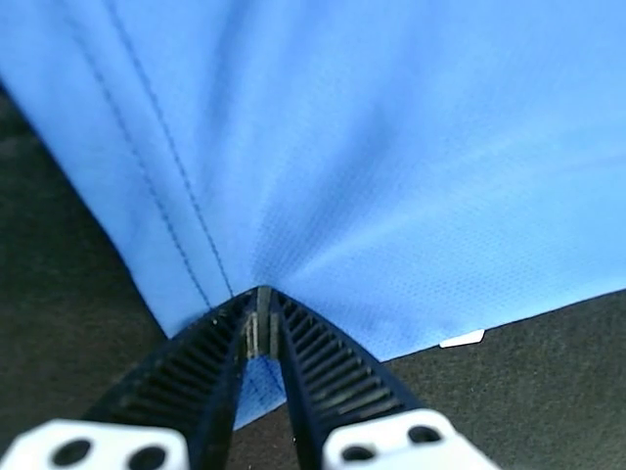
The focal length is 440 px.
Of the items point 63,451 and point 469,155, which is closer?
point 63,451

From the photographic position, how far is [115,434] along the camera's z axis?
0.072 m

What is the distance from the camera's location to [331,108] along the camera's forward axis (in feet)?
0.371

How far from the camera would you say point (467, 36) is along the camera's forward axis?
113 mm

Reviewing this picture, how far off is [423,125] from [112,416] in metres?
0.097

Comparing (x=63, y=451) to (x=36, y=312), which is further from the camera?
(x=36, y=312)

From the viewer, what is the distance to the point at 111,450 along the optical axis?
2.71 inches

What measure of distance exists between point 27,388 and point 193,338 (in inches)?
3.01

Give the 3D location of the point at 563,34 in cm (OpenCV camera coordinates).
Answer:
(6.8, -5.0, 11.6)

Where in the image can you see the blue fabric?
(391, 176)

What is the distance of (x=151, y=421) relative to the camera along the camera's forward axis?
80mm

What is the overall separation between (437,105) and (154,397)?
0.097 meters

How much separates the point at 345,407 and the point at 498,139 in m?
0.084

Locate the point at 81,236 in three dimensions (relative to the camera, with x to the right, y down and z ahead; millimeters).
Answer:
(-57, 2, 116)

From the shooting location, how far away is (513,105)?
0.401ft

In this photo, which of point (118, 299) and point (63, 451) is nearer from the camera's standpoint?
point (63, 451)

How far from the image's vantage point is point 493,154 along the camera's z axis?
124 mm

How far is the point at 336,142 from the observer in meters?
0.116
